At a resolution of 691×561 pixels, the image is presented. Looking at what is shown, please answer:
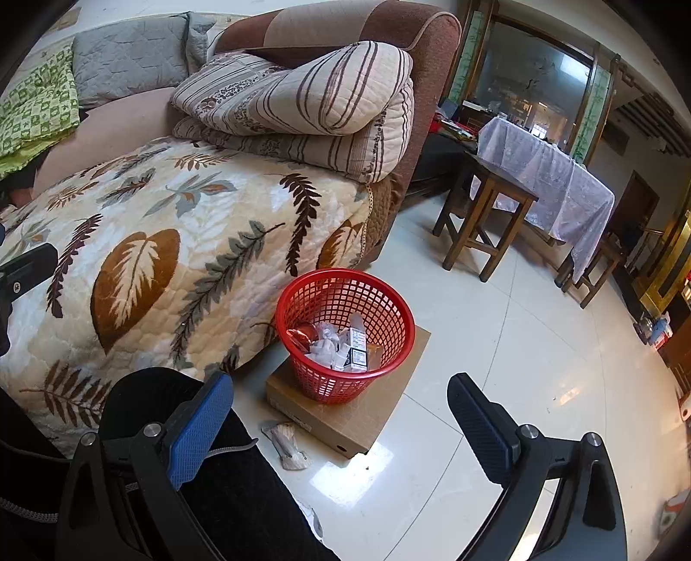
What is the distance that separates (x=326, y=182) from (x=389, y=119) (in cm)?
19.2

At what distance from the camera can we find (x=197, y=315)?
1.040 feet

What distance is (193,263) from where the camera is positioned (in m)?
0.29

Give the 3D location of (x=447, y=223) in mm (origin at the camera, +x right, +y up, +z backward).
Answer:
(506, 356, -1164)

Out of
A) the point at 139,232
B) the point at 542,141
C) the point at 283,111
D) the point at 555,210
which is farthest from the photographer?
the point at 555,210

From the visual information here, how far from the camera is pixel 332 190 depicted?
1.516 feet

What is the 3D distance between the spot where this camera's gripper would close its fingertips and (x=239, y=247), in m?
0.27

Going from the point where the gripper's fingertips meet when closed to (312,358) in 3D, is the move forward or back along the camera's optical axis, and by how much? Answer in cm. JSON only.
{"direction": "forward", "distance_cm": 26.7}

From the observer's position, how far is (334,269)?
0.46 metres

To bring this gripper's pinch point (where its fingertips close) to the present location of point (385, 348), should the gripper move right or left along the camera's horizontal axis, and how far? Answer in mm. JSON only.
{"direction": "right", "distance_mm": 78}

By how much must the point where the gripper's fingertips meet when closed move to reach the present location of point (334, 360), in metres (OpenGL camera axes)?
(-0.012, -0.063, -0.285)

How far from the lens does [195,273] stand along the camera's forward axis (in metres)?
0.29

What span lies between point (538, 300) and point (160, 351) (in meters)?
1.55

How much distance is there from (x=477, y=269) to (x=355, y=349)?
99.4cm

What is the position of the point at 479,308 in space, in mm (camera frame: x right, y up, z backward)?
(559, -43, -970)

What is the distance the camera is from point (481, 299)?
1.02 metres

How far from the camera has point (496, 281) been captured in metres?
1.16

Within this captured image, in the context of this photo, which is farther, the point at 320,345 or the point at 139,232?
the point at 320,345

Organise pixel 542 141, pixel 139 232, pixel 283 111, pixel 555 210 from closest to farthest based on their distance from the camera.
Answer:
1. pixel 139 232
2. pixel 283 111
3. pixel 542 141
4. pixel 555 210

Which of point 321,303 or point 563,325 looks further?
point 563,325

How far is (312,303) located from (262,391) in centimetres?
26.9

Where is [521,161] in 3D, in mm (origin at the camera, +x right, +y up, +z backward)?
(1080, 821, -1165)

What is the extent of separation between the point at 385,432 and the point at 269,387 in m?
0.30

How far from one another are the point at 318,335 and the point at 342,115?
38.6 centimetres

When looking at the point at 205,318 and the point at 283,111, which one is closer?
the point at 205,318

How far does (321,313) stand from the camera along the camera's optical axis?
50.6cm

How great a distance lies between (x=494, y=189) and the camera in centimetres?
82.1
